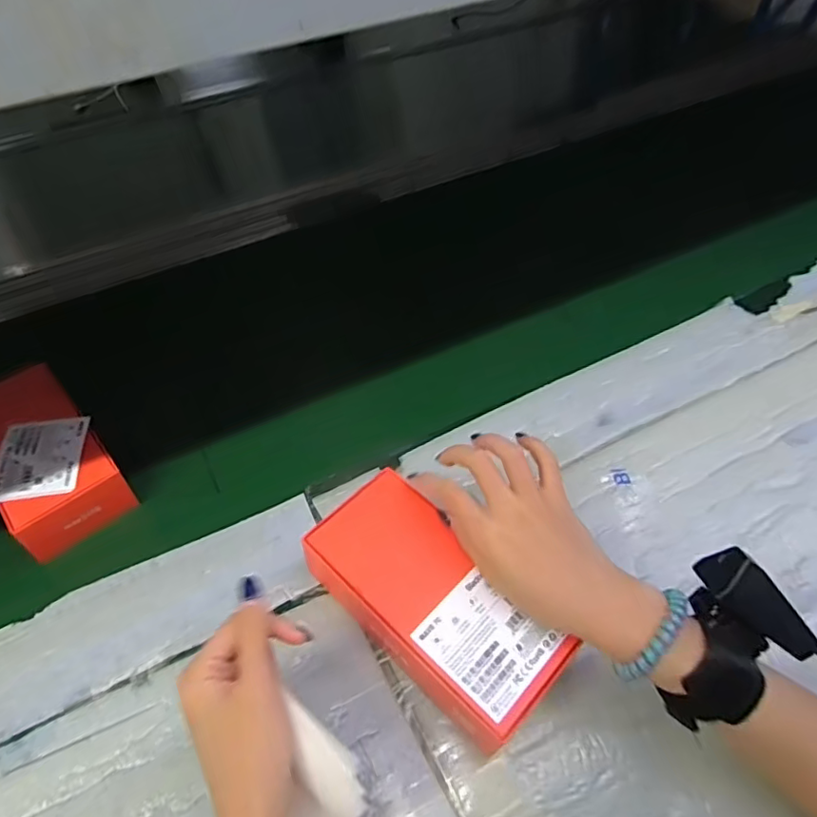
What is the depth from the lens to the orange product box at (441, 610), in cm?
40.0
